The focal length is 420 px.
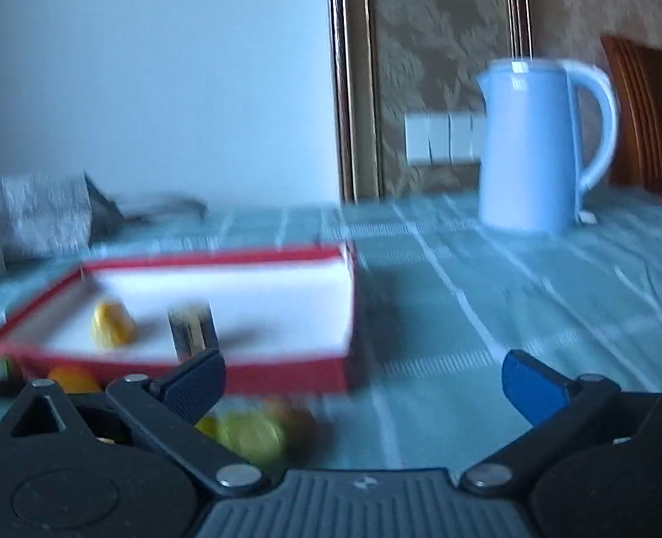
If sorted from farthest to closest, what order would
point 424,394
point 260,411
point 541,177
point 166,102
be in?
point 166,102 > point 541,177 > point 424,394 > point 260,411

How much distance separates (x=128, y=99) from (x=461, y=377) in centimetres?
83.5

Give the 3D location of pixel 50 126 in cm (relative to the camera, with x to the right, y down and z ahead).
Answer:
(-64.5, -31.1, 78.2)

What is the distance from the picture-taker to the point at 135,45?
73.5 cm

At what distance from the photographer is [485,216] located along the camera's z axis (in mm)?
574

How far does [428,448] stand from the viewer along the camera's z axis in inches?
8.35

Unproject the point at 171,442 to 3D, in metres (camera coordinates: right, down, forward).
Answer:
(-0.029, 0.031, 0.068)

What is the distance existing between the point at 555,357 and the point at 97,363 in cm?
31.5

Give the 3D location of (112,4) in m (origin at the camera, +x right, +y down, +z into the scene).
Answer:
(-0.481, -0.552, 0.699)

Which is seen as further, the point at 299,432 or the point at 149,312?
the point at 149,312

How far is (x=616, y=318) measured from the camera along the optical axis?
0.30m

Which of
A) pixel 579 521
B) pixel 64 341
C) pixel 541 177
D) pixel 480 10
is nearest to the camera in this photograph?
pixel 579 521

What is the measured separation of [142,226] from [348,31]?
1.663 ft

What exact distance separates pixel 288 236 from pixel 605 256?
1.343 feet

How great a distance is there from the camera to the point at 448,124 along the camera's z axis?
766 millimetres

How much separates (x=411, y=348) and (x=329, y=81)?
625 millimetres

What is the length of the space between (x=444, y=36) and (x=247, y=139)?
17.17 inches

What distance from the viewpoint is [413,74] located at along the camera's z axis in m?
0.73

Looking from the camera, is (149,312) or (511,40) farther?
(511,40)

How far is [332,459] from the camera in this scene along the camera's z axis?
21.1 centimetres

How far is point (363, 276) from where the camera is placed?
44.0cm

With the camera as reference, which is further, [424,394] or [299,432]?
[424,394]

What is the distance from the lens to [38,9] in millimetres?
683
